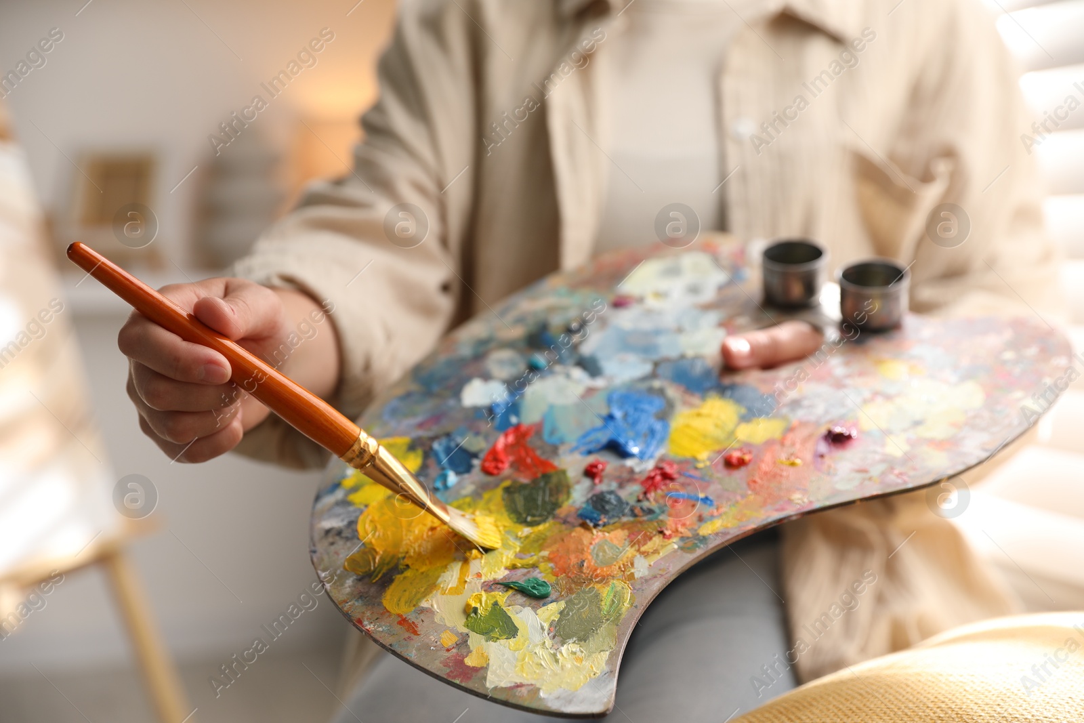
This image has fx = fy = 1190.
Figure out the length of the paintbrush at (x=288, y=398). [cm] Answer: about 20.8 centimetres
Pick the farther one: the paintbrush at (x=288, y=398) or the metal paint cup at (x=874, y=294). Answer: the metal paint cup
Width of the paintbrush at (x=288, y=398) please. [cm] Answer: about 1.4 centimetres
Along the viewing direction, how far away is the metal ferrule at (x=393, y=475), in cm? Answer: about 49.1 centimetres
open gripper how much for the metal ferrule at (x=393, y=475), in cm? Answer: about 1.2 centimetres
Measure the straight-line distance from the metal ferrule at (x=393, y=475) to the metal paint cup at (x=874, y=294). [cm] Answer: about 27.3 centimetres
